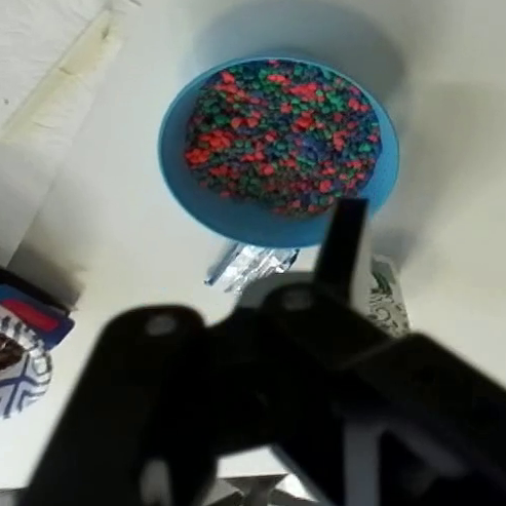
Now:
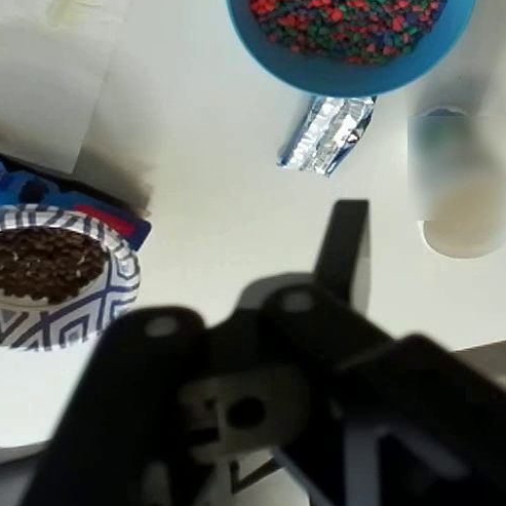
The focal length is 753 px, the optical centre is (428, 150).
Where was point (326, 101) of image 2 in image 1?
[248, 248]
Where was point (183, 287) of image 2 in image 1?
hidden
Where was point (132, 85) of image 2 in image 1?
[75, 197]
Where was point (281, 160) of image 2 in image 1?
[209, 279]
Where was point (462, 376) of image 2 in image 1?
on the gripper
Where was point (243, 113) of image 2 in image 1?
[177, 233]
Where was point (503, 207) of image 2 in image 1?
hidden
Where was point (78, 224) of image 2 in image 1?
out of view
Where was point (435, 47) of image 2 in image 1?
hidden
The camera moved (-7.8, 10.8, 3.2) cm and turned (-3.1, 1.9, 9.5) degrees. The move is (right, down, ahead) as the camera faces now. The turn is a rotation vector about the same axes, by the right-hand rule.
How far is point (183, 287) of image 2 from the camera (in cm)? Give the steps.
In image 1: hidden, so can't triangulate
Depth by eye ≈ 73.4 cm
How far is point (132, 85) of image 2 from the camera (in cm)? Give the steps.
In image 1: (75, 197)
Lens distortion: small
With the camera's turn undone = (75, 197) rotated by (3.1, -1.9, -9.5) degrees = (55, 217)
Parallax in y = 217 − 85 = 132 px
Pixels from centre = 217 − 150 = 67 px
Depth = (focal length × move down − pixels from centre × move ahead) / parallax = (753 × 10.8 − 67 × 3.2) / 132 = (8132.4 − 214.4) / 132 = 7918 / 132 = 60.0 cm
